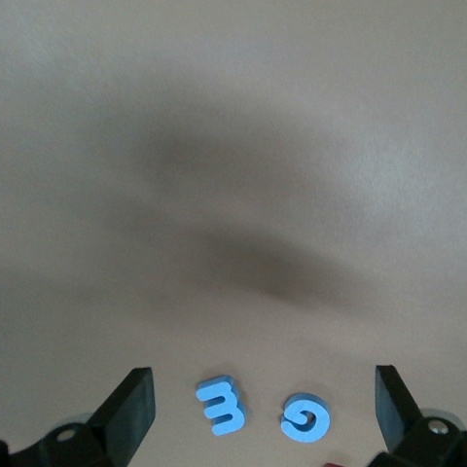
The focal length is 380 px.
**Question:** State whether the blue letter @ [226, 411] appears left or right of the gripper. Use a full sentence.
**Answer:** With the gripper as reference, the blue letter @ [226, 411] sits to the left.

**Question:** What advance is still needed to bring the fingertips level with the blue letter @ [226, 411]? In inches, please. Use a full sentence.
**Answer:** Counting only the direction the gripper points, the blue letter @ [226, 411] is ahead of the jaw tips by 2.9 in.

